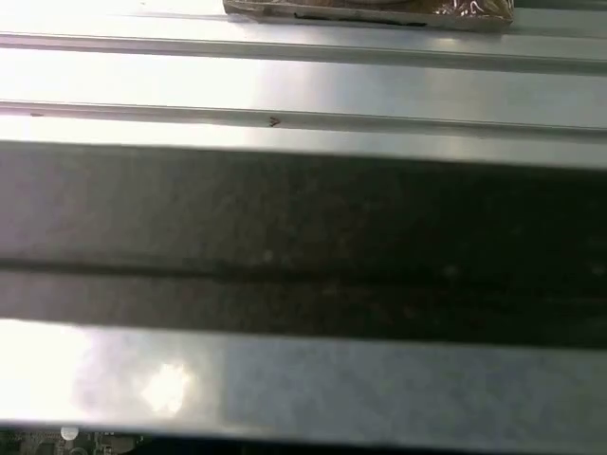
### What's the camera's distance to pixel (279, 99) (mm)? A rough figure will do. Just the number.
210

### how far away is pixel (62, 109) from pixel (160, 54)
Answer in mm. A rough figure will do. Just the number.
63

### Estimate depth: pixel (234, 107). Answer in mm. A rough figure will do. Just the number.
209

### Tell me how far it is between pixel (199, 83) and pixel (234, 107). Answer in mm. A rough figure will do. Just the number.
24

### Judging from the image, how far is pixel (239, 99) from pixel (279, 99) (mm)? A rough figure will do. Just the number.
22

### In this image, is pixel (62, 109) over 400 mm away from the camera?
no

